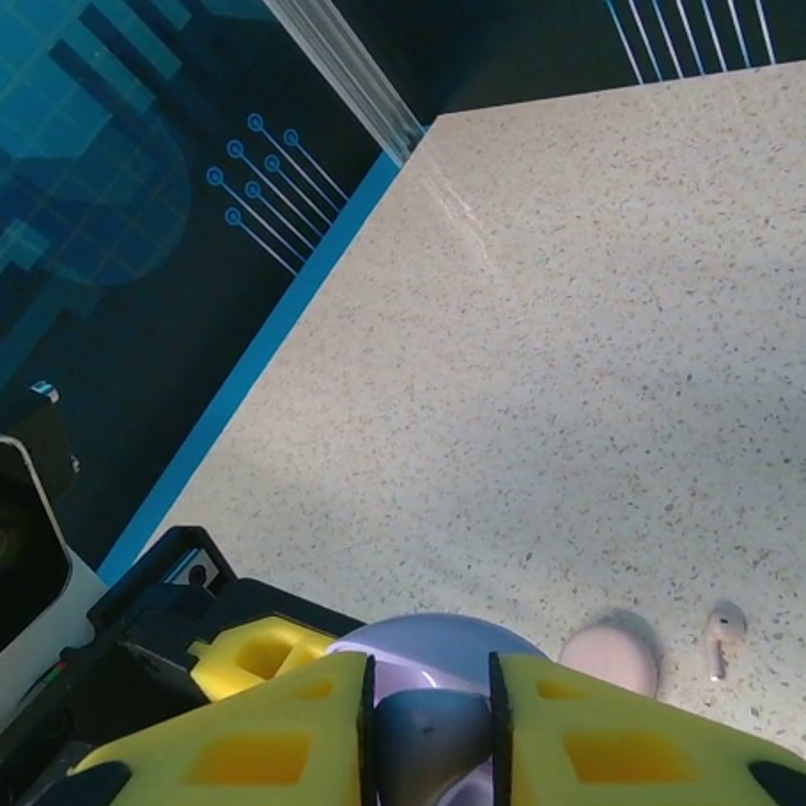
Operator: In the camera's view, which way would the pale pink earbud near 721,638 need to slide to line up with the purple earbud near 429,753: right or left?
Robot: left
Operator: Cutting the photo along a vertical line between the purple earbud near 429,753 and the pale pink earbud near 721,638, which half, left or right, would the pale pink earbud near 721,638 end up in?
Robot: right
